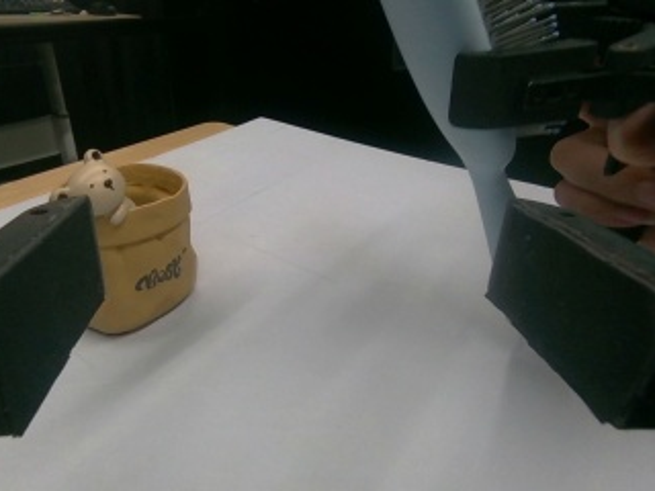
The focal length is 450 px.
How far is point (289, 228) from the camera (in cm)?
37.8
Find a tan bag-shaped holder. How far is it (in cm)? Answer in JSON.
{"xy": [146, 248], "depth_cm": 24.5}
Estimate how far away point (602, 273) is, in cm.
7.1
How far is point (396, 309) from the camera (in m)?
0.292
